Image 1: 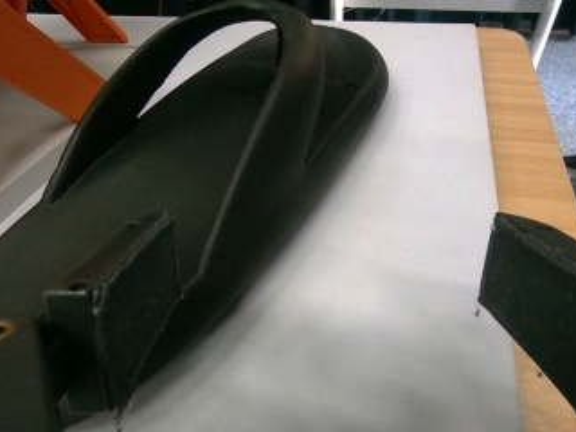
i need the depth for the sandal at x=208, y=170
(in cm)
17.5

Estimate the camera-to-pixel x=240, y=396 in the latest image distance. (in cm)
12.2

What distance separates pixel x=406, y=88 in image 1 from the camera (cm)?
26.0

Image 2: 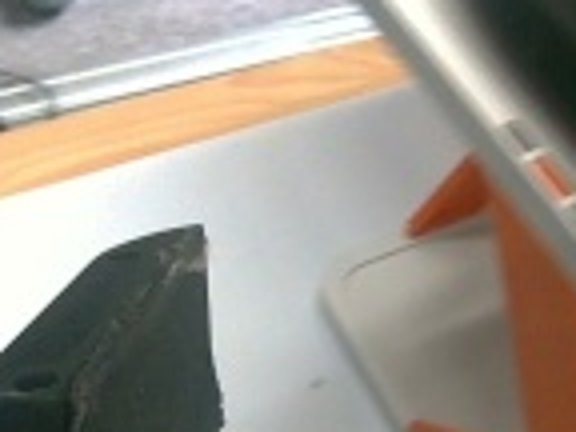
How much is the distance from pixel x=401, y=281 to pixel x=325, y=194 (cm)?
6.4

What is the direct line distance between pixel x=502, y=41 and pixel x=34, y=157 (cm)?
29.5

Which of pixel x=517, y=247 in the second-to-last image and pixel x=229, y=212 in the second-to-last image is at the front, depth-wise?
pixel x=517, y=247 in the second-to-last image

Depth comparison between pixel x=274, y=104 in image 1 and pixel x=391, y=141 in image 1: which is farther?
pixel x=391, y=141 in image 1

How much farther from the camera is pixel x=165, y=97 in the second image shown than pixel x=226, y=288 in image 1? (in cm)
34.1

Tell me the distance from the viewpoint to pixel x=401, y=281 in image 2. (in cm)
36.7

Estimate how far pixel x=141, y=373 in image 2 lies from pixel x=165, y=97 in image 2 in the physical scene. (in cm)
40.2

